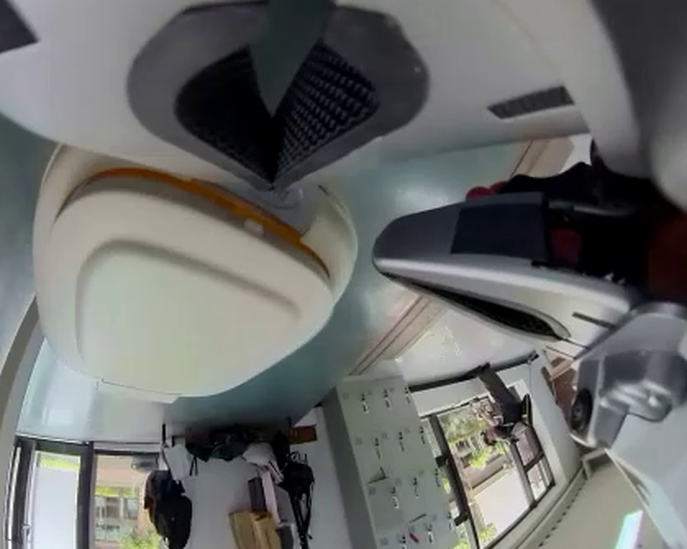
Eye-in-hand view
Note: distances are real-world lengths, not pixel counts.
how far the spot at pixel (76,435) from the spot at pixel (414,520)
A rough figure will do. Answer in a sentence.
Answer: They're about 3.2 m apart.
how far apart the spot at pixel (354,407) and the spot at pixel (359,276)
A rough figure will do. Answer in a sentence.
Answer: The distance is about 1.9 m.
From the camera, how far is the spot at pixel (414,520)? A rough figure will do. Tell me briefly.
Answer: Estimated at 1.6 m.
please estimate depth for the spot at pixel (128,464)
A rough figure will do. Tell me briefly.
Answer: Around 1.4 m.
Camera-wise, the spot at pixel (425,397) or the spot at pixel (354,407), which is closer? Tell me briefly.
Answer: The spot at pixel (354,407).
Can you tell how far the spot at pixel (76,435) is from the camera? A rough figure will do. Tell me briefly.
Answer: 1.1 m from the camera.
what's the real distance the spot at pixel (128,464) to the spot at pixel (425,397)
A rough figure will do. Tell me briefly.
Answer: 3.7 m
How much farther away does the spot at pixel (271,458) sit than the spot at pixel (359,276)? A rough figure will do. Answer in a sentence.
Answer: I'd say 0.7 m.
